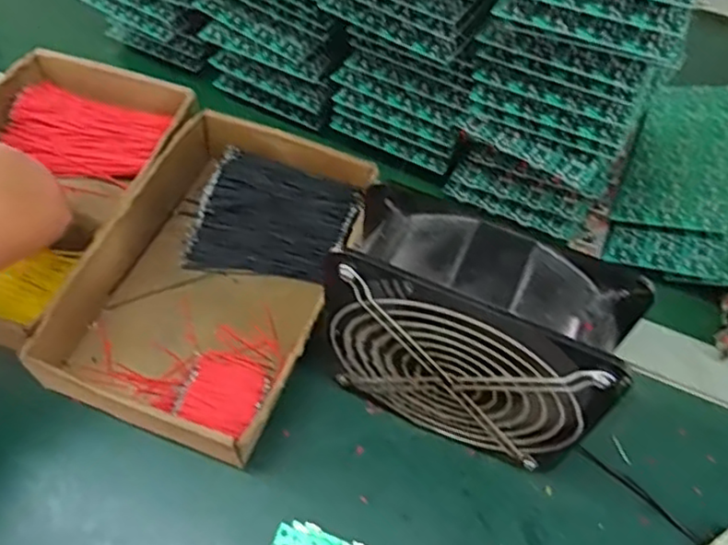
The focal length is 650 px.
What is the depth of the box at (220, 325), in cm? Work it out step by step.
Endpoints: (260, 125), (130, 424)
True size ≈ 22.5 cm
Apparent size = √((260 - 130)² + (424 - 125)²) = 326 px
Distance = focal length × true size / apparent size = 650 × 22.5 / 326 = 44.9 cm
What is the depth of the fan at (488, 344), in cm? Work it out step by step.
Endpoints: (324, 271), (630, 385)
True size ≈ 18.2 cm
Apparent size = √((630 - 324)² + (385 - 271)²) = 327 px
Distance = focal length × true size / apparent size = 650 × 18.2 / 327 = 36.2 cm
